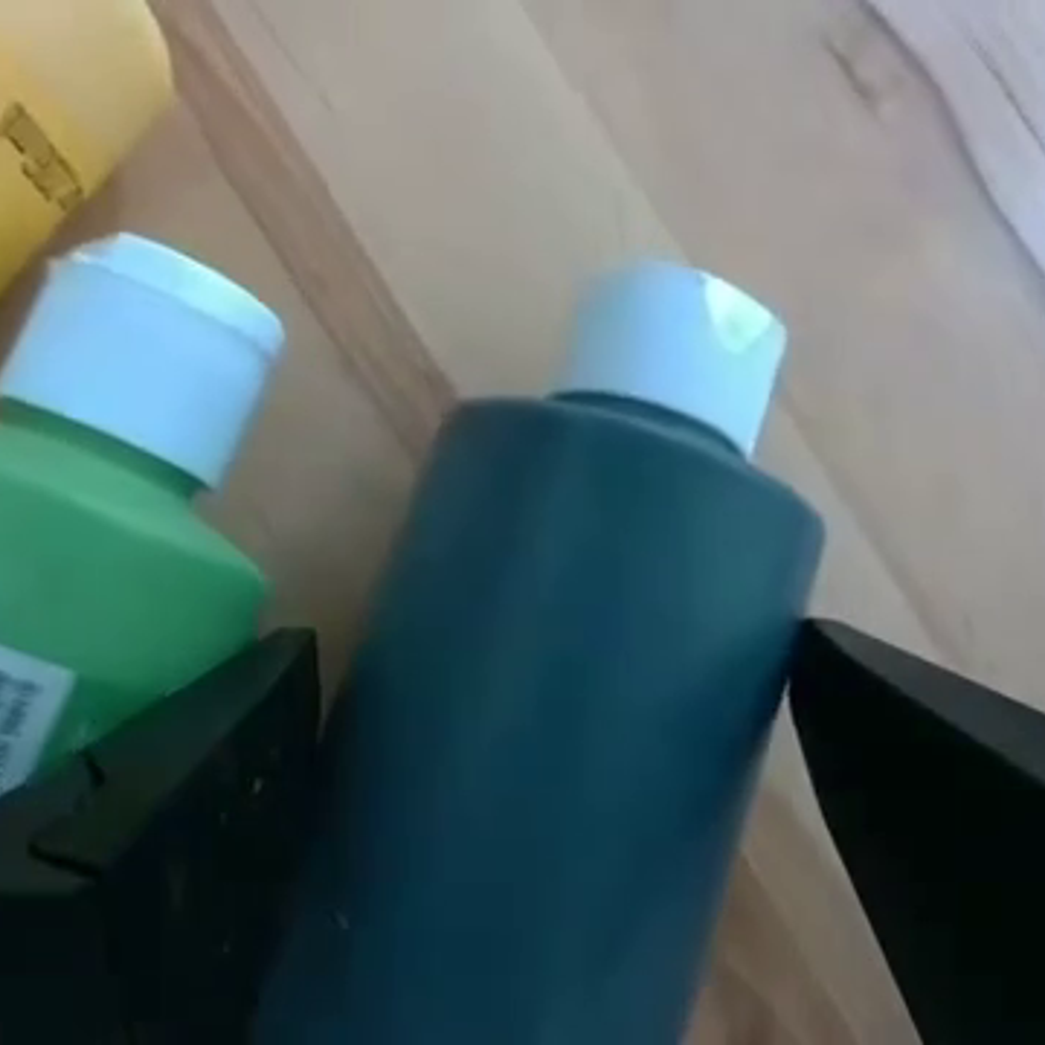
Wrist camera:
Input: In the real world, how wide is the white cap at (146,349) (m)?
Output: 0.025m
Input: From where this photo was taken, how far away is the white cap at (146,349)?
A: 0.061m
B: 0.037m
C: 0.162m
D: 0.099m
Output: D: 0.099m
